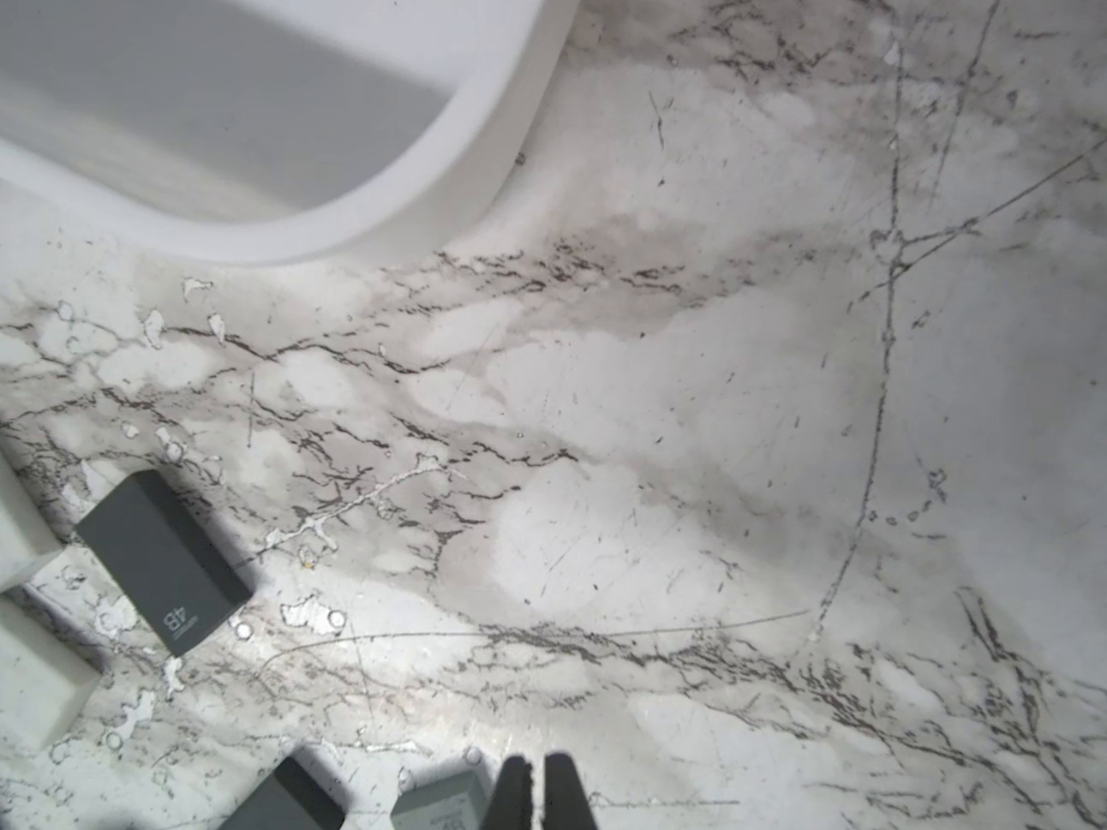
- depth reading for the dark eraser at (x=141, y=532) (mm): 159
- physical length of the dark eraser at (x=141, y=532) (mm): 45
